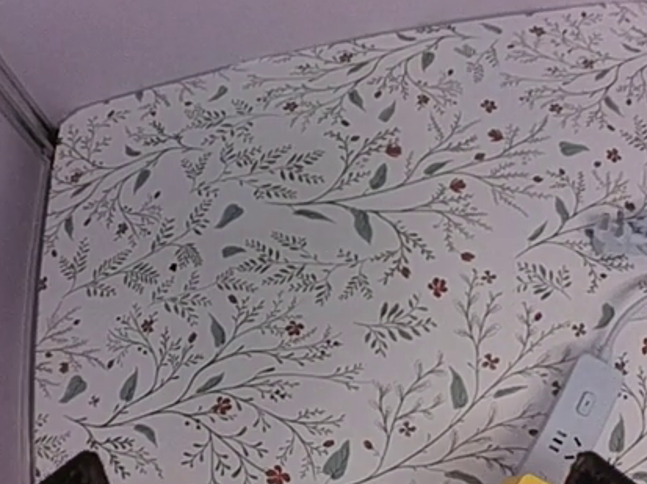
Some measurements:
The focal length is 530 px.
what is the distance from camera to the surface at <198, 392> minus the distance to the surface at <475, 483> Approximately 64 mm
